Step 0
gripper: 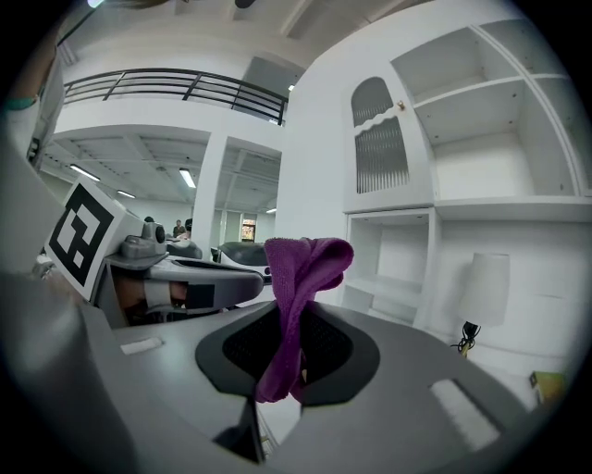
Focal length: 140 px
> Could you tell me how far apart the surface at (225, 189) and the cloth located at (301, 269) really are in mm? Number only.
4077
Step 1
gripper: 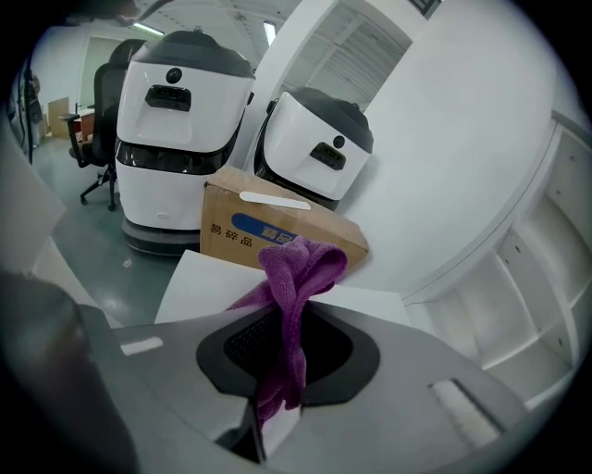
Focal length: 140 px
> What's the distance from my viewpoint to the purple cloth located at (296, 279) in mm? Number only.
100
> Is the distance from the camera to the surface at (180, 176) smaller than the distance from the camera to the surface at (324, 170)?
yes
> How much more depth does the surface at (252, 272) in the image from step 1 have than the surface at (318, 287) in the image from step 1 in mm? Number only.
36
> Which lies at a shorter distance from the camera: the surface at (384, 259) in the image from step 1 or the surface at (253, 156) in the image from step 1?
surface at (384, 259) in the image from step 1
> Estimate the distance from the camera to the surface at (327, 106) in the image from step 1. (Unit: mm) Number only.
414
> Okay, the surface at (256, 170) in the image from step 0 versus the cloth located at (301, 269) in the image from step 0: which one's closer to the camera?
cloth located at (301, 269) in the image from step 0
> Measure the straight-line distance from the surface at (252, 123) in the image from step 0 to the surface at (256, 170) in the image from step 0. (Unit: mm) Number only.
1259
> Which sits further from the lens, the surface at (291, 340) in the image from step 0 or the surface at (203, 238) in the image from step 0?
surface at (203, 238) in the image from step 0
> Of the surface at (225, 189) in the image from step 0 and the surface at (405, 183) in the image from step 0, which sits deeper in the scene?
surface at (225, 189) in the image from step 0
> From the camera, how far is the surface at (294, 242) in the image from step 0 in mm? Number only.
101
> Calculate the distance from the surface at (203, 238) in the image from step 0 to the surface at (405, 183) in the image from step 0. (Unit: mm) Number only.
1696
